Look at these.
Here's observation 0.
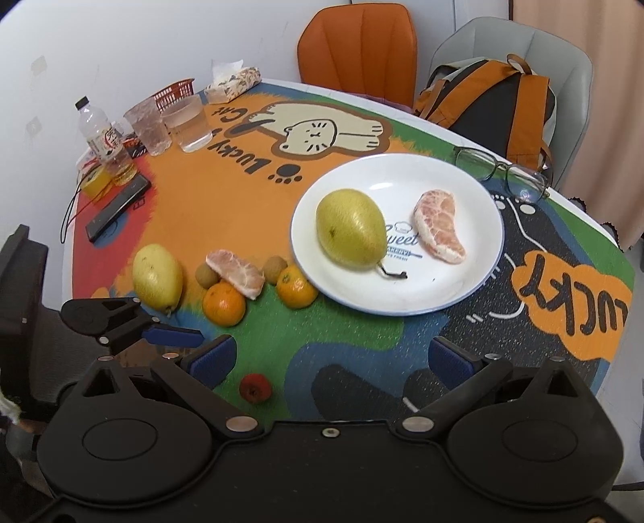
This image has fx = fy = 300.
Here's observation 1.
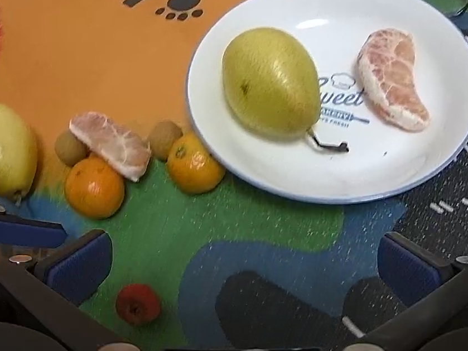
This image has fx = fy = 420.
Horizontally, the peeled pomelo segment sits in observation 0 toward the right.
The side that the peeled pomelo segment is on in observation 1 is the right.
